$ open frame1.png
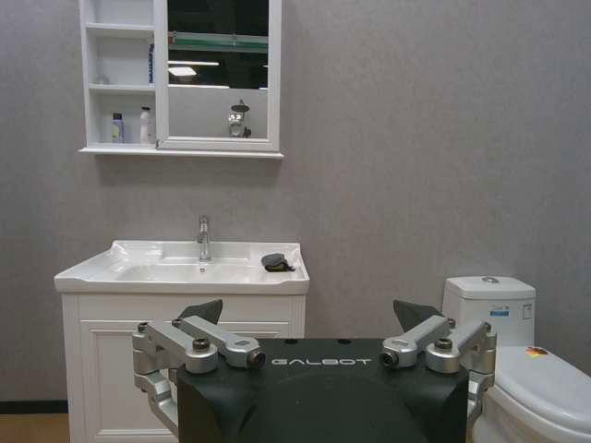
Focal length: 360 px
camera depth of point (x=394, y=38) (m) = 1.48
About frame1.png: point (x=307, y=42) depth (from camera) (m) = 1.47
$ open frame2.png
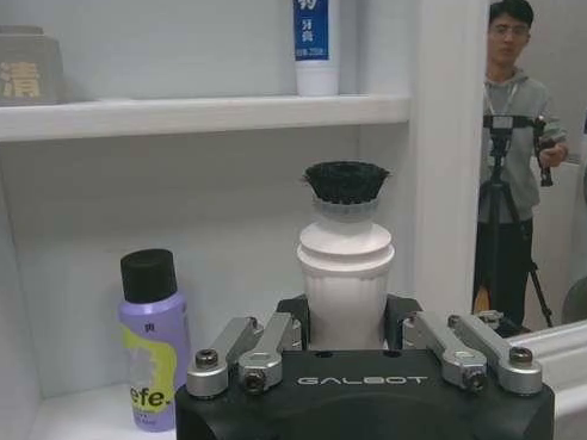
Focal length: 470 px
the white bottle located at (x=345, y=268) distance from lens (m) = 0.19
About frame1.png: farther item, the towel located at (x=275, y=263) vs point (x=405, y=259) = point (x=405, y=259)
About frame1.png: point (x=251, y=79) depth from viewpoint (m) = 1.40
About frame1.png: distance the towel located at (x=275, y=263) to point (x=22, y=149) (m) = 1.15
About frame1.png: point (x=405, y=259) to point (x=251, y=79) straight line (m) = 1.01
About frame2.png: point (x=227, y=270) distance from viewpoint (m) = 0.40
